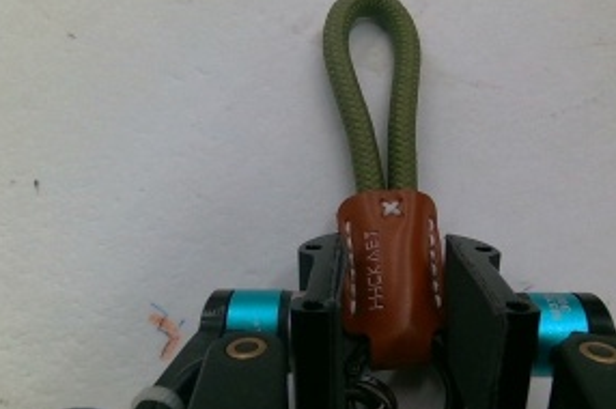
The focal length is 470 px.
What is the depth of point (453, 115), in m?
0.129
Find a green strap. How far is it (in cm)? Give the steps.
Pixel: (347, 89)
Opposite edges: (334, 92), (416, 92)
Span in the image = 416 − 334 = 82 px
Physical span ≈ 2.2 cm
Depth = focal length × physical span ÷ span in the image = 470 × 2.2 ÷ 82 = 12.6 cm
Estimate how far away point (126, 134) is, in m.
0.124
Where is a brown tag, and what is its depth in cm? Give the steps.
Pixel: (388, 218)
Opposite edges: (388, 189), (396, 366)
Span in the image = √((396 − 388)² + (366 − 189)²) = 177 px
Physical span ≈ 3.5 cm
Depth = focal length × physical span ÷ span in the image = 470 × 3.5 ÷ 177 = 9.3 cm
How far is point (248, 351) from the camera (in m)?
0.069
